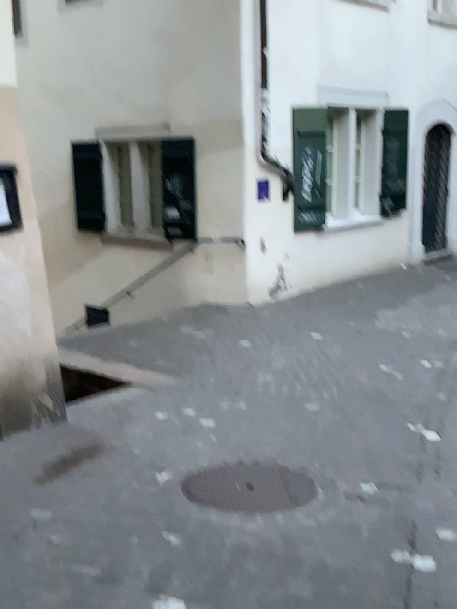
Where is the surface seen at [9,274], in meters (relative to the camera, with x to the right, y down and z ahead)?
(-1.44, -0.20, 4.78)

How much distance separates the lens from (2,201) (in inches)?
186

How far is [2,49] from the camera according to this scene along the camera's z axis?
4.81 meters

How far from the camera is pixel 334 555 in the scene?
3177mm

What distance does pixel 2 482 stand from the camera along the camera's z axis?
3801 mm

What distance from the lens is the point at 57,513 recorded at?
3.45m

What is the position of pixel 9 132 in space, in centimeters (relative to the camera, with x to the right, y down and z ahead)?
(-147, -115, 484)

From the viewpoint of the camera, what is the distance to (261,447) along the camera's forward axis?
15.2ft

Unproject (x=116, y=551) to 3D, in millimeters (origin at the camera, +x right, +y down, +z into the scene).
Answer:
(-468, 1029, 3091)

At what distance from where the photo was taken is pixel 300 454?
14.8 ft

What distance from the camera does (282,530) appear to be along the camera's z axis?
3397 mm

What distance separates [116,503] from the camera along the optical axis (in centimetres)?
363
